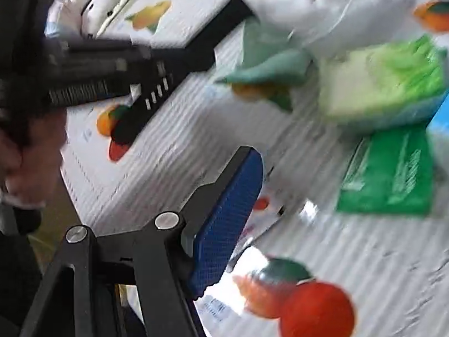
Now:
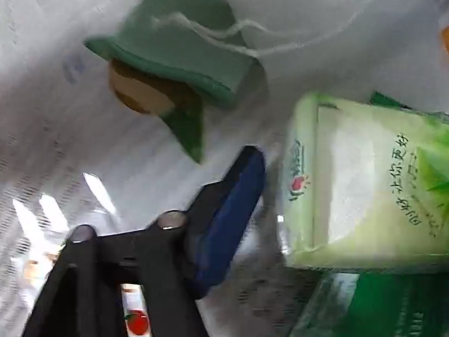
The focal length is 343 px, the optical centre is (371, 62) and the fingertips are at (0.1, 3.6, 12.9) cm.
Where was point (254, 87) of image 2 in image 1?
[314, 70]
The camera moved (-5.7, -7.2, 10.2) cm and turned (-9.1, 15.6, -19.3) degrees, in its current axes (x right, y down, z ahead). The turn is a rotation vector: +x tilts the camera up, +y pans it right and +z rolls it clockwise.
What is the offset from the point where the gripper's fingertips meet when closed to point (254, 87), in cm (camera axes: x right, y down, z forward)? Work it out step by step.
Match in image 1: (314, 70)
Lens distortion: small
Without the rotation = (314, 70) rotated by (9.1, -15.6, 19.3) degrees = (221, -24)
Disparity in y = -24 - 87 = -111 px
Pixels from centre = -24 - 62 = -86 px
Depth = (focal length * move down - pixels from centre * move ahead) / disparity = (343 * (-7.2) - (-86) * 10.2) / (-111) = (-2469.6 - (-877.2)) / (-111) = -1592.4 / (-111) = 14.3 cm
Right of the camera ~ -5.1 cm
Down from the camera ~ 1.1 cm
Offset = (right, down, depth) - fingertips = (-5.1, 1.1, 14.3) - (0.1, 3.6, 12.9) = (-5.2, -2.5, 1.4) cm
Would the fingertips close on that exact spot? no
